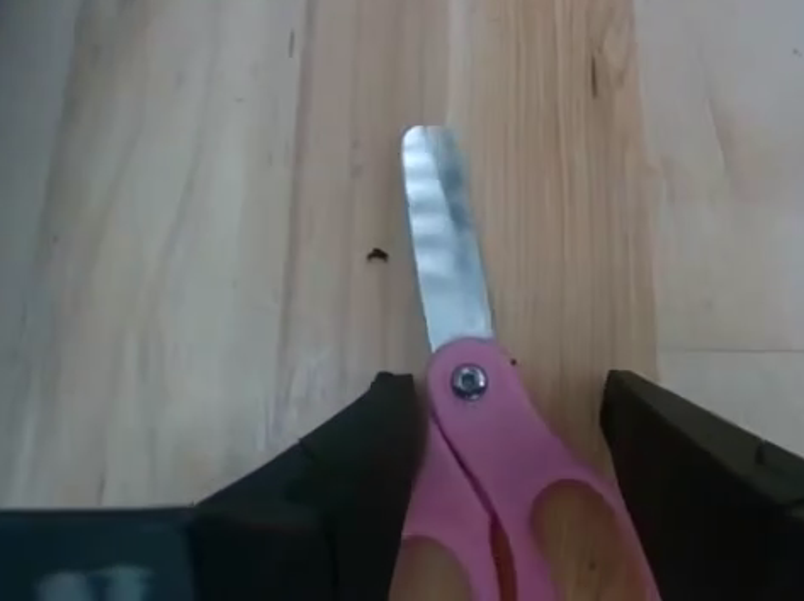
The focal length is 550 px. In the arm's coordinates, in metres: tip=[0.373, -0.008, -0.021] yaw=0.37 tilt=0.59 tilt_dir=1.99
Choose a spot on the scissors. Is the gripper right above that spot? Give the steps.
Scissors: at (469, 406)
Going straight down, the gripper lands at: (520, 396)
Error right in the image ≈ -0.010 m
Error up in the image ≈ -0.003 m
Image right, in the arm's axes = (cos(yaw), sin(yaw)) = (cos(0.37), sin(0.37)) = (0.932, 0.362)
Image up, in the arm's axes = (-sin(yaw), cos(yaw)) = (-0.362, 0.932)
Move = error right × image right + error up × image up = -0.010 × (0.932, 0.362) + (-0.003) × (-0.362, 0.932) = (-0.008, -0.006) m
Goal = tip + move = (0.373, -0.008) + (-0.008, -0.006) = (0.365, -0.014) m
Distance to move = √((-0.008)² + (-0.006)²) = 0.010 m
Lined up (within 0.02 m)? 0.010 < 0.02, so yes
